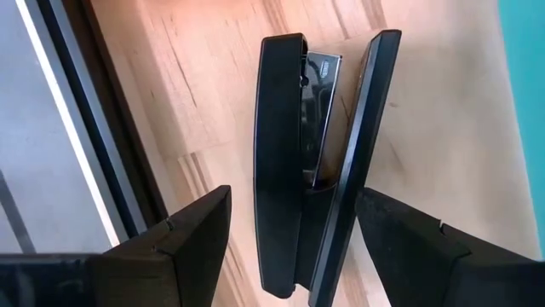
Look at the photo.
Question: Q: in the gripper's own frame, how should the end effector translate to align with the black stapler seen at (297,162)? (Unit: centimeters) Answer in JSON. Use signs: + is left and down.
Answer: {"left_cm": 0.1, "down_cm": -1.6}

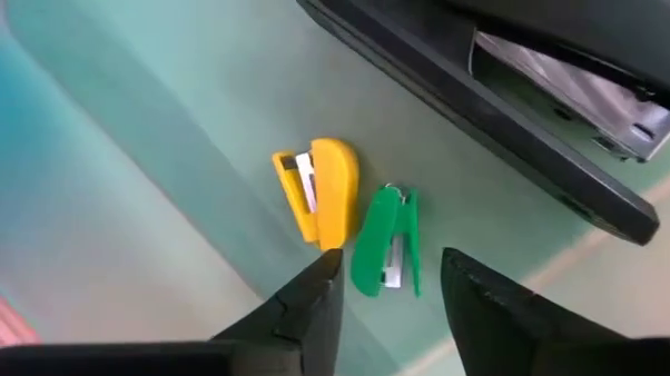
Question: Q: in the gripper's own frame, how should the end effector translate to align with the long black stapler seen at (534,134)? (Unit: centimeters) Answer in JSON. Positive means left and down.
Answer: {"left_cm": -3.7, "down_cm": -3.9}

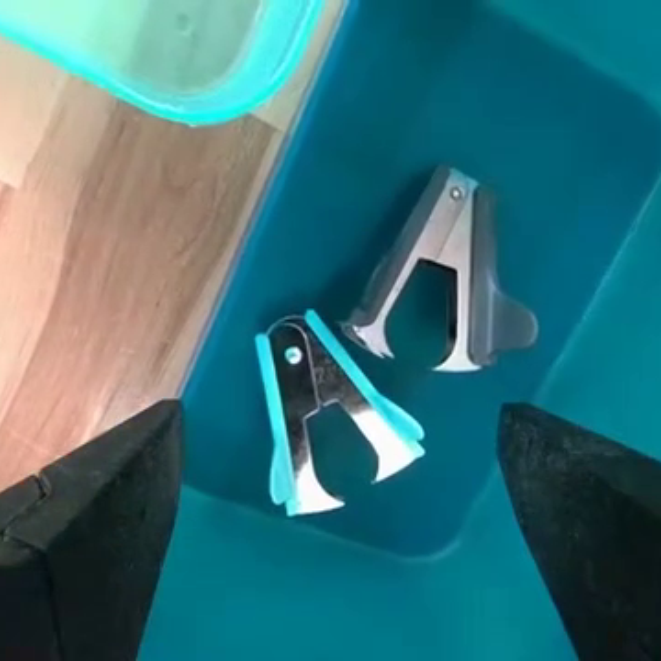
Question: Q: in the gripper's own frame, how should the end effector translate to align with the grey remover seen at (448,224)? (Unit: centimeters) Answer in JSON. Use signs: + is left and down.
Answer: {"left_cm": -3.4, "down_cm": -2.8}

